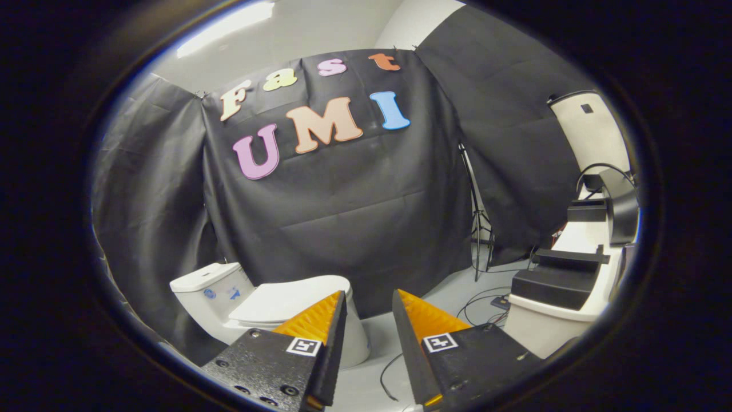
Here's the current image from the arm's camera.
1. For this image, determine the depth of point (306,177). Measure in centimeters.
75.9
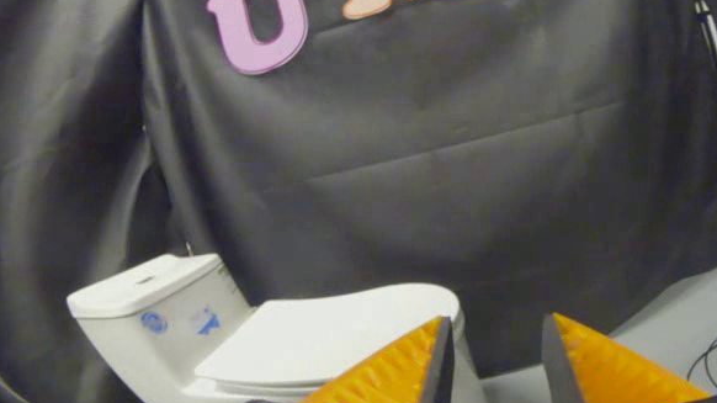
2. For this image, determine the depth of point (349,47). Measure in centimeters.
76.7
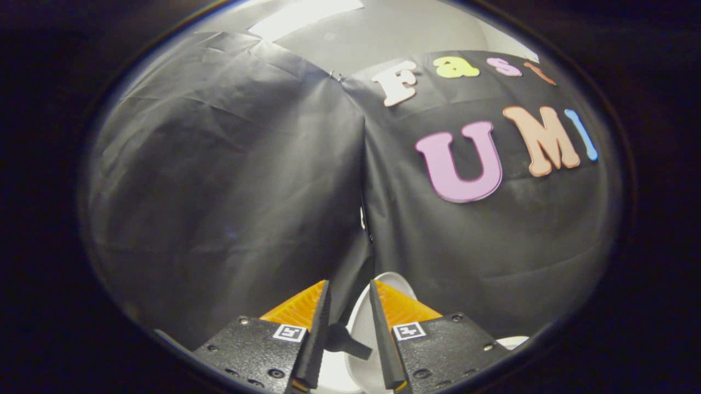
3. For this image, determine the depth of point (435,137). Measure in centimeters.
52.5
